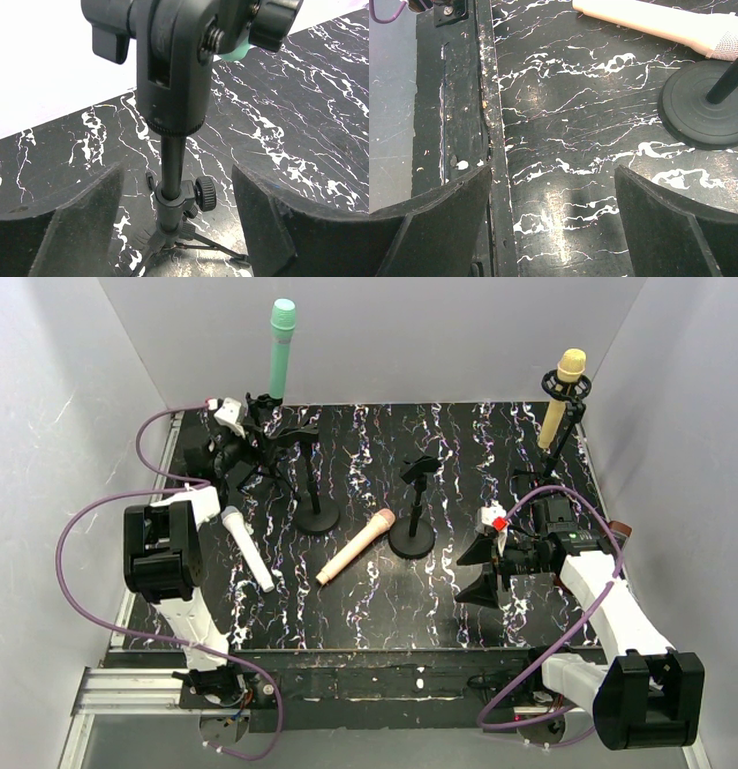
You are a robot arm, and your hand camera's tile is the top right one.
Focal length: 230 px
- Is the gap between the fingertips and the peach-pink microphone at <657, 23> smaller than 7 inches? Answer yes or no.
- no
